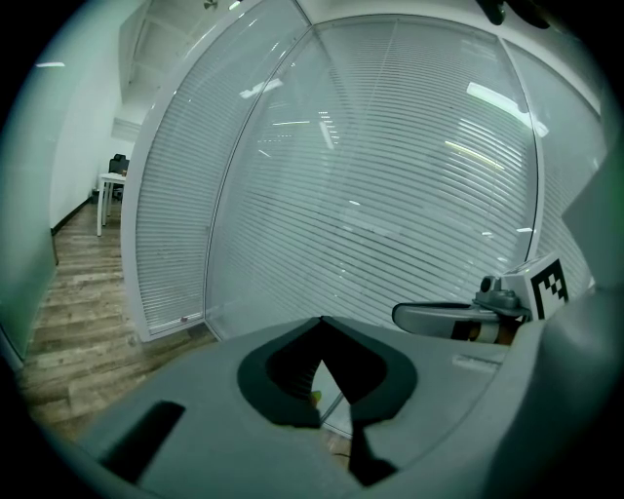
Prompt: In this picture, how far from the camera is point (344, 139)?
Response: Approximately 16.6 inches

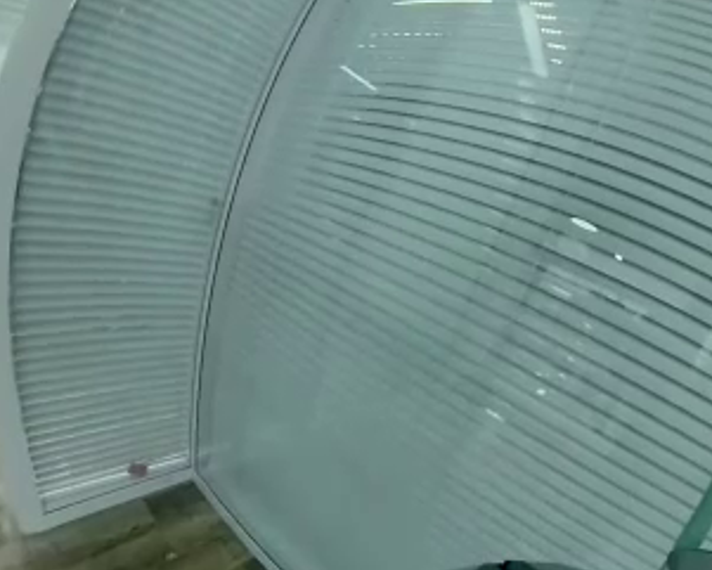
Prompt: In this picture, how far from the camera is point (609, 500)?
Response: Approximately 10.6 inches

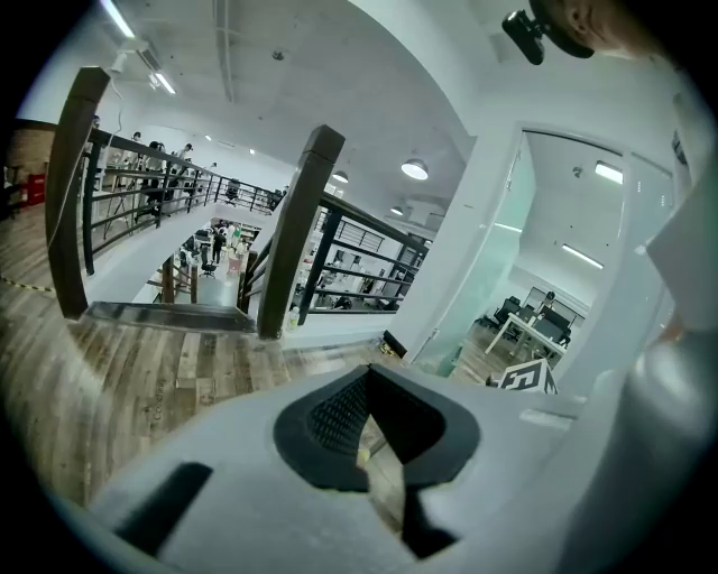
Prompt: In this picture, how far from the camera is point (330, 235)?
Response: Approximately 38.4 inches

